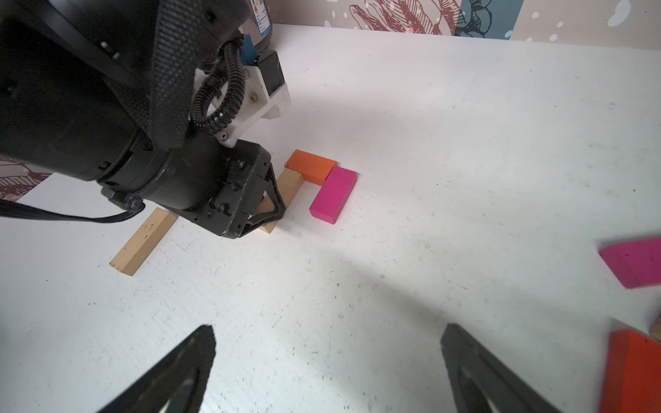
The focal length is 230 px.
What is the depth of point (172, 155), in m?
0.133
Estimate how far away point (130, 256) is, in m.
0.258
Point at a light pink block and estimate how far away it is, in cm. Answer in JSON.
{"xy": [331, 198], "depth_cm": 24.8}
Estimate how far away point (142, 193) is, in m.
0.132
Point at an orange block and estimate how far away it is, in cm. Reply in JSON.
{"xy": [315, 167], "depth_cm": 27.6}
